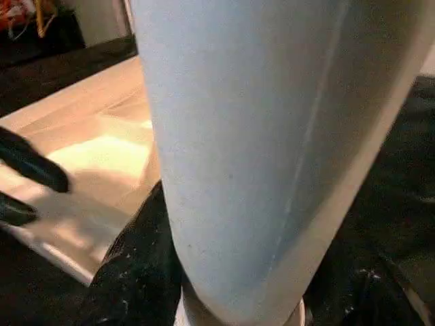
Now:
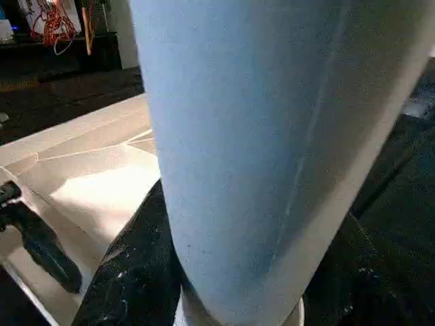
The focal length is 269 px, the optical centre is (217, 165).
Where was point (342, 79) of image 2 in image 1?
on the gripper
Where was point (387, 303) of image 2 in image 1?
on the gripper
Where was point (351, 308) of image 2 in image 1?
on the gripper
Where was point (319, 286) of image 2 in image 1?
on the gripper
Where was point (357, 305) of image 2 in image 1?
on the gripper
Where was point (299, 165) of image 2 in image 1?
on the gripper
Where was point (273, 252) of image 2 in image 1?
on the gripper
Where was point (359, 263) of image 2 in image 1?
on the gripper
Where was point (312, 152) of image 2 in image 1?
on the gripper
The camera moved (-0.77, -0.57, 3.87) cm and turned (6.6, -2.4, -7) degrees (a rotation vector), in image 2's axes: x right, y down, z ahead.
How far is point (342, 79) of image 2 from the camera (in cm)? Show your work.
Match in image 1: it moves with the camera, so can't triangulate
Estimated depth ≈ 3.8 cm
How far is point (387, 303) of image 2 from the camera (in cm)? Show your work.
Match in image 1: it moves with the camera, so can't triangulate
Estimated depth ≈ 5.8 cm
